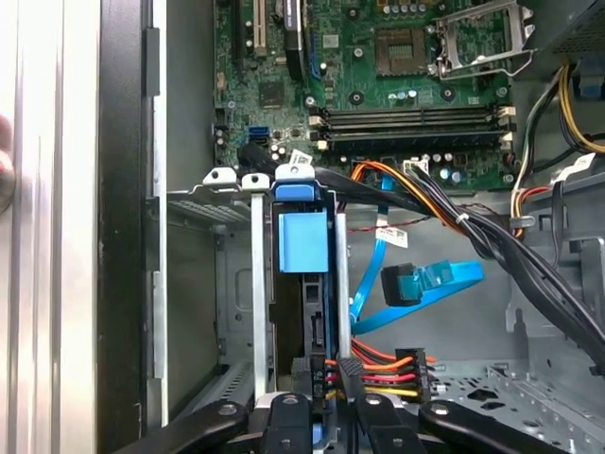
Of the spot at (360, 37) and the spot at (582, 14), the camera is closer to the spot at (582, 14).
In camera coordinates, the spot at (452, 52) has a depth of 30.2 cm.
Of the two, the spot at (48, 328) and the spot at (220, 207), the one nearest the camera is the spot at (220, 207).
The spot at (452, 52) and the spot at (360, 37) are 7.6 cm apart.
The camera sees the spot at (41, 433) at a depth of 32.8 cm.
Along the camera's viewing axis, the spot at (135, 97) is 15.8 cm out.
